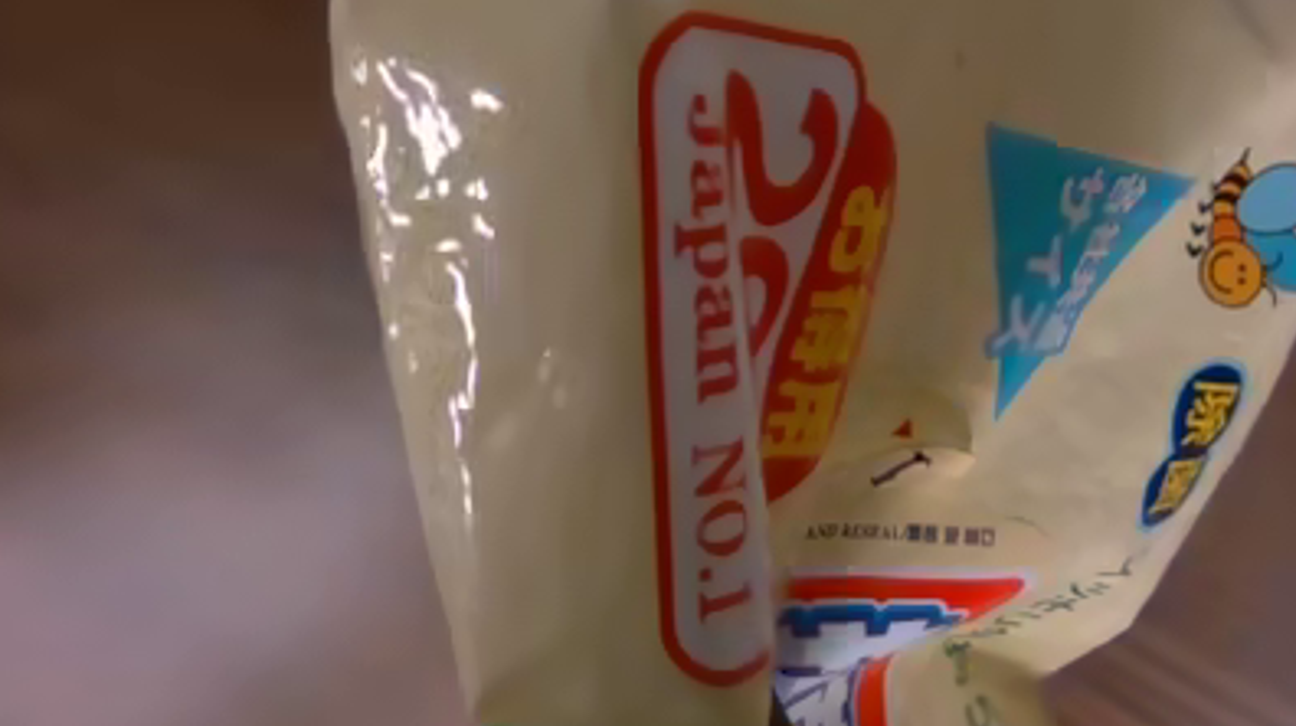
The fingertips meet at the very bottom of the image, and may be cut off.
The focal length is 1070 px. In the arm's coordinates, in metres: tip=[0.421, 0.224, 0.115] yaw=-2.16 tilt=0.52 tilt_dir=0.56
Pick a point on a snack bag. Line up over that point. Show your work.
Snack bag: pixel (904, 351)
Where the gripper would land: (766, 553)
Offset right in the picture ≈ 0.013 m
Offset up in the picture ≈ 0.024 m
Picture right, in the arm's axes = (cos(yaw), sin(yaw)) = (cos(-2.16), sin(-2.16)) = (-0.556, -0.831)
Picture up, in the arm's axes = (-sin(yaw), cos(yaw)) = (0.831, -0.556)
Move = offset right × picture right + offset up × picture up = 0.013 × (-0.556, -0.831) + 0.024 × (0.831, -0.556) = (0.013, -0.024) m
Target = tip + move = (0.421, 0.224) + (0.013, -0.024) = (0.434, 0.200) m
Length of the move = √(0.013² + (-0.024)²) = 0.027 m
Lined up already (within 0.02 m)? 0.027 ≥ 0.02, so no
